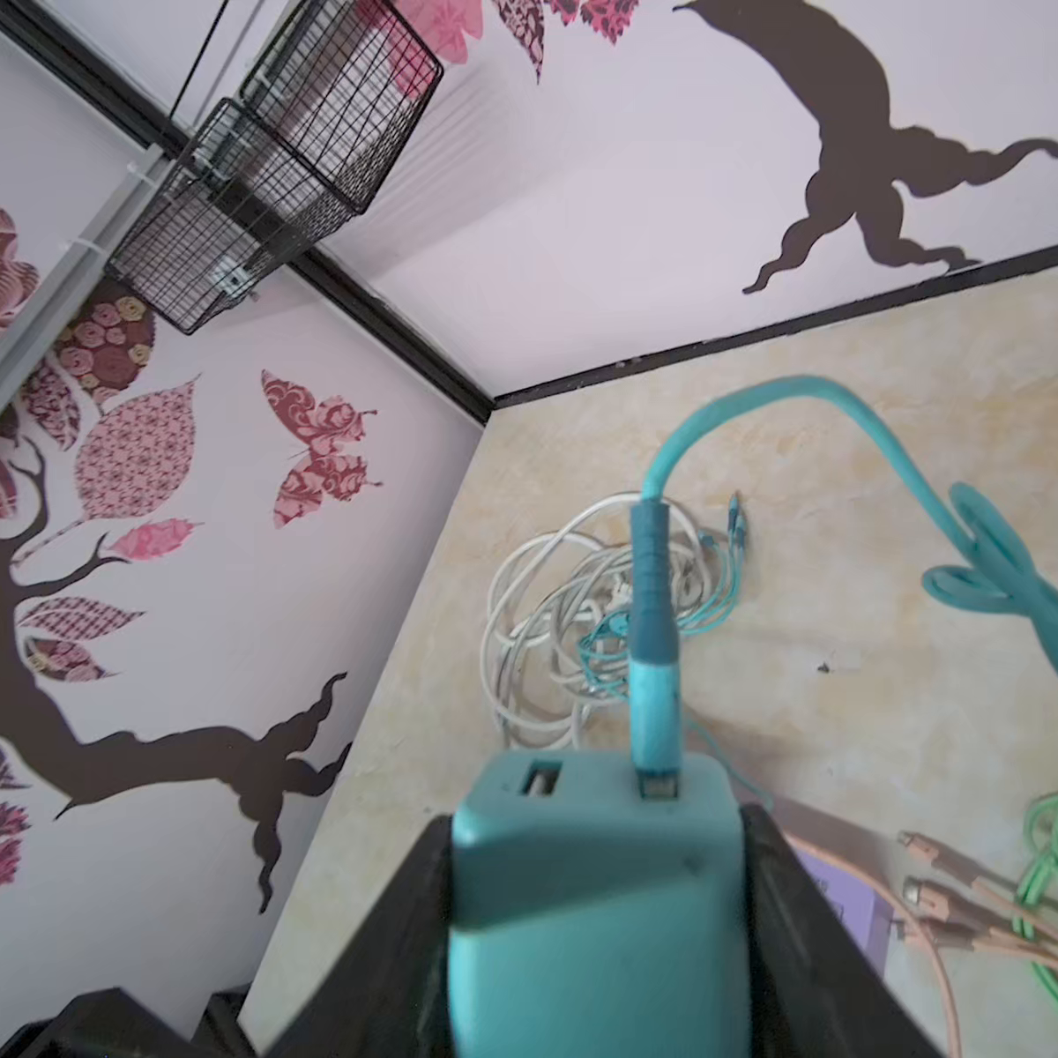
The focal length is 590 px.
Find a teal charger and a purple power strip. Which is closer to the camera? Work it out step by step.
Teal charger: at (599, 938), depth: about 7.5 cm
Purple power strip: at (864, 912), depth: about 29.2 cm
Comparison: 7.5 < 29.2
Closer: teal charger
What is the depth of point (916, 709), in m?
0.346
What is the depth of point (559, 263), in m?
0.643
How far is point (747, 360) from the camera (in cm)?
57.7
